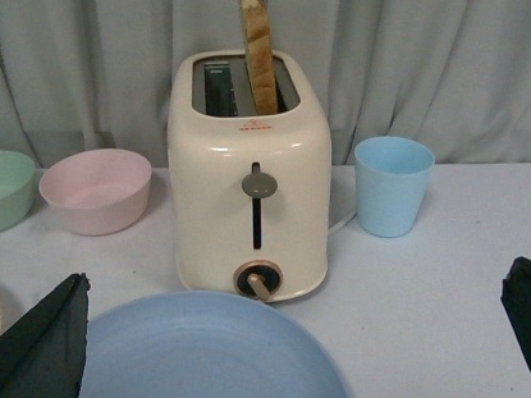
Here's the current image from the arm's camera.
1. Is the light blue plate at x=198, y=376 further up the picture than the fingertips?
No.
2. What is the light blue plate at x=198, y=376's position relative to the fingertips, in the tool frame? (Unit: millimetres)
Approximately 35 mm left, 253 mm down and 168 mm forward.
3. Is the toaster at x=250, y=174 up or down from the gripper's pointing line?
In the gripper frame, pointing straight at the toaster at x=250, y=174 requires the gripper to move down.
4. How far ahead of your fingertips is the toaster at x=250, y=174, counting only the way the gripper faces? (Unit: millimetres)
Approximately 231 mm.
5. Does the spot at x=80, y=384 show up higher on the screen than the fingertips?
No.
